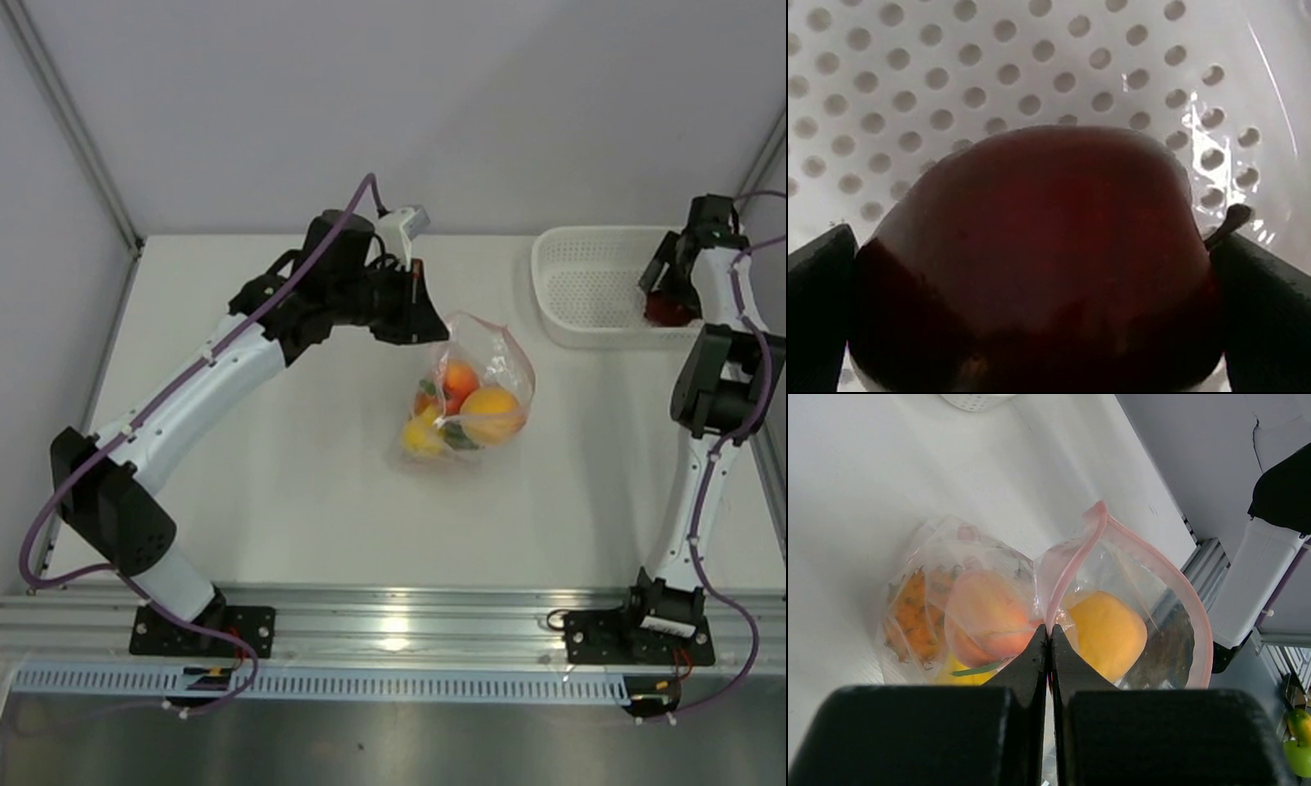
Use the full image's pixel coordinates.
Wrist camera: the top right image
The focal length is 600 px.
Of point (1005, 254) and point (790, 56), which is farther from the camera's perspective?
point (790, 56)

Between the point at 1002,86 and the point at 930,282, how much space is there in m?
0.08

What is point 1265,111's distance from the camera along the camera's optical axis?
0.567 ft

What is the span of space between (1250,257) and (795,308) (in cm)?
8.6

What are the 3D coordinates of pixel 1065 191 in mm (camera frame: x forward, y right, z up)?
(113, 3, 2)

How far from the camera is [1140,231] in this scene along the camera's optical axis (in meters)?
0.11

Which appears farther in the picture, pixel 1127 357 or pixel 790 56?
pixel 790 56

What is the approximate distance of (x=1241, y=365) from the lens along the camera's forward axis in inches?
4.74

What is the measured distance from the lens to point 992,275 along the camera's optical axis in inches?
4.22

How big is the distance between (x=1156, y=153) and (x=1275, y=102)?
0.06 meters

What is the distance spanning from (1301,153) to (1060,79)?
0.235 ft

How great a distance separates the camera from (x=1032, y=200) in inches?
4.42

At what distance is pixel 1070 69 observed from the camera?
6.69 inches

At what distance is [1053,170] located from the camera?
116mm

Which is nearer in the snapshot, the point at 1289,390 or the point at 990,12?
the point at 1289,390

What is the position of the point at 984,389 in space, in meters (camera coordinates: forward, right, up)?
(0.105, -0.012, -0.034)

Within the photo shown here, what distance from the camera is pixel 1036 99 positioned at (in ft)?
0.57
